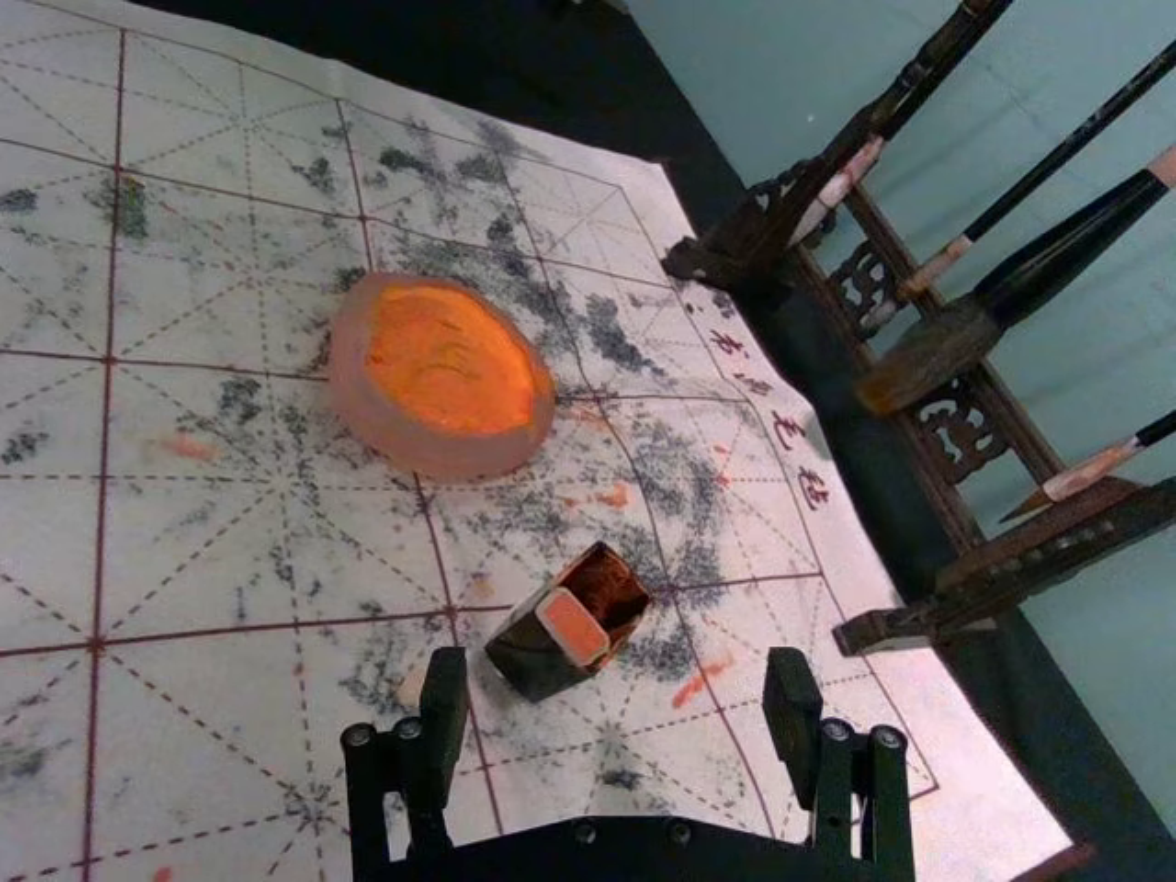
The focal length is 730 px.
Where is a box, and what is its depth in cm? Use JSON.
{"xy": [561, 634], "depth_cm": 18.8}
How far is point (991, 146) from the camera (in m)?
0.463
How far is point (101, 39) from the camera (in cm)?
32.4
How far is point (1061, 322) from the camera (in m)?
0.424
